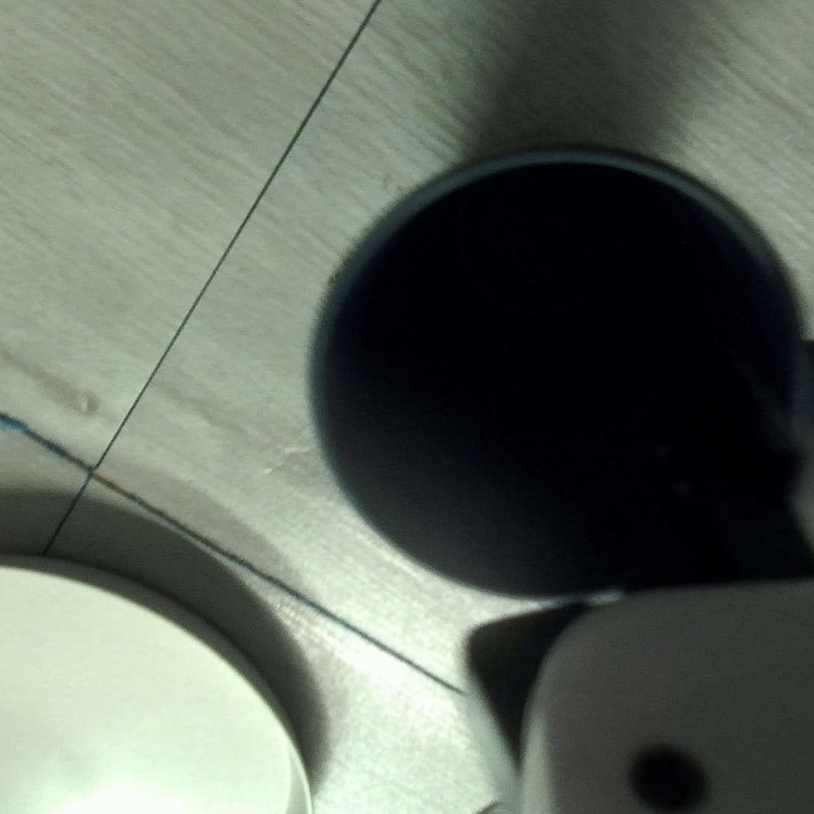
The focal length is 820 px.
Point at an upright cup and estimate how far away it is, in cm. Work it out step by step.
Pixel: (360, 499)
Endpoints: (311, 385), (803, 360)
Apparent size = √((803 − 311)² + (385 − 360)²) = 493 px
Actual size ≈ 8.3 cm
Distance = focal length × actual size ÷ apparent size = 820 × 8.3 ÷ 493 = 13.8 cm
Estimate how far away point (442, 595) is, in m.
0.34
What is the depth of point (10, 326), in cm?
30.5
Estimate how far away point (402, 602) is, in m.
0.34
